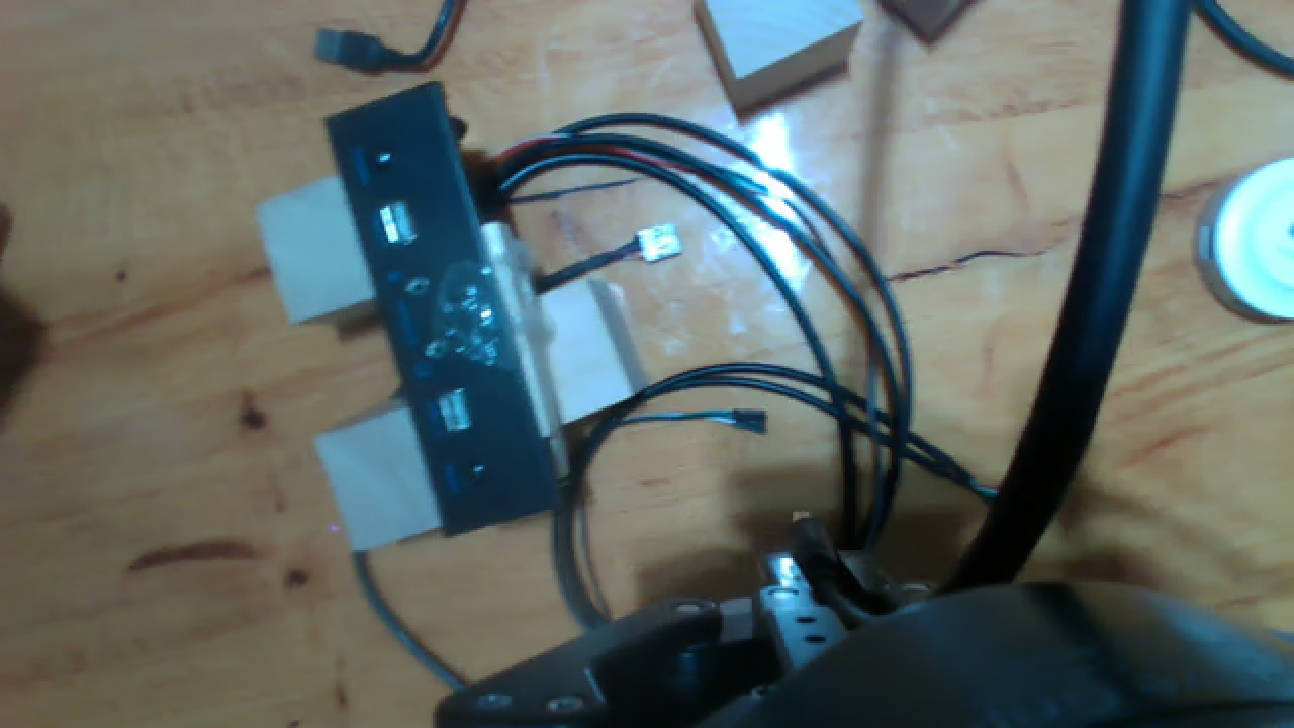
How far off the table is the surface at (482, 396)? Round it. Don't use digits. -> eight centimetres
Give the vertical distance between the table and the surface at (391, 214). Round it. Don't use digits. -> eight centimetres
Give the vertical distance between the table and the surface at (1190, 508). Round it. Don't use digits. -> zero centimetres
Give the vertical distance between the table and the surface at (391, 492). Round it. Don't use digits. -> five centimetres
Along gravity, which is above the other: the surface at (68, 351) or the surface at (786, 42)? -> the surface at (786, 42)
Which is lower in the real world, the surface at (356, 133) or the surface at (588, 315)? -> the surface at (588, 315)
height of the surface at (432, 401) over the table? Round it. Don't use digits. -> eight centimetres
